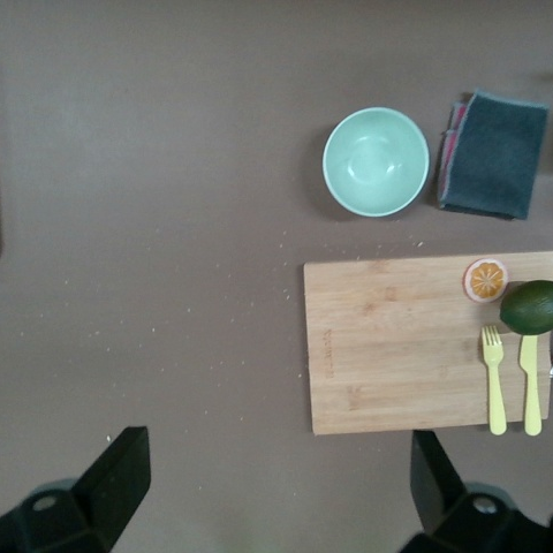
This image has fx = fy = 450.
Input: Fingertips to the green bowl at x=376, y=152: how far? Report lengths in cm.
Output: That's about 43.7 centimetres.
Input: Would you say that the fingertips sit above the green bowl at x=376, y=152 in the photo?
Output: No.
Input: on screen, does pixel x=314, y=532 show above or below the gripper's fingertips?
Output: Pixel x=314, y=532 appears below the gripper's fingertips in the image.
